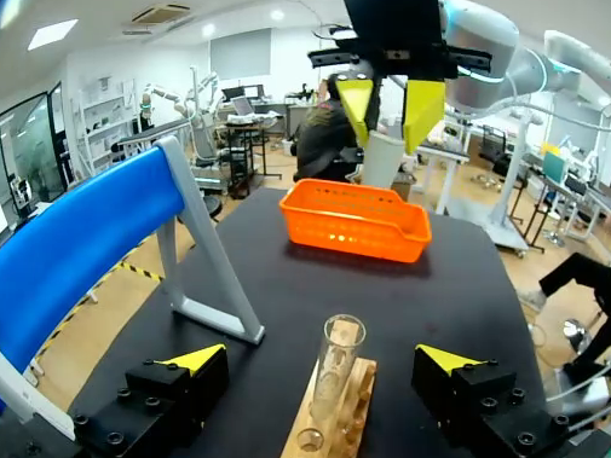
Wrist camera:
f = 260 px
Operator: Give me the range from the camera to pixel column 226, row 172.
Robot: 2.54 m.
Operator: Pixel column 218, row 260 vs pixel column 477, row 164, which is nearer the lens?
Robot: Pixel column 218, row 260.
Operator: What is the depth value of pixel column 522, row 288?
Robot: 1.39 m.
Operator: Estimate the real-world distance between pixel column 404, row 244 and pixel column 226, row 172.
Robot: 2.40 m.
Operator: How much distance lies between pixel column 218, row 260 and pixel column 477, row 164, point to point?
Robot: 5.30 m.
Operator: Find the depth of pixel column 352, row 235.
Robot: 0.47 m.
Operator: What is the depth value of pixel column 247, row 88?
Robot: 4.92 m.
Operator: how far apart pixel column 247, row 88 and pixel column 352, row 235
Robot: 5.59 m.
